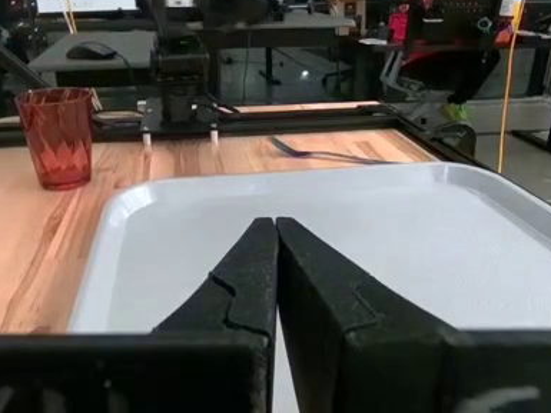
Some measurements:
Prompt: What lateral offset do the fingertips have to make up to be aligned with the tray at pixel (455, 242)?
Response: The lateral shift required before the jaws line up with the tray at pixel (455, 242) is 21 cm right.

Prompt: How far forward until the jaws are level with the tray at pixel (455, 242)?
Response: In the pointing direction, the distance still to close between the jaws and the tray at pixel (455, 242) is 30 cm.

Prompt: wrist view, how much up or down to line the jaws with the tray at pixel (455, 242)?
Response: Measured in the wrist cam image, the tray at pixel (455, 242)'s vertical distance from the end effector's aim line is 18 cm down.

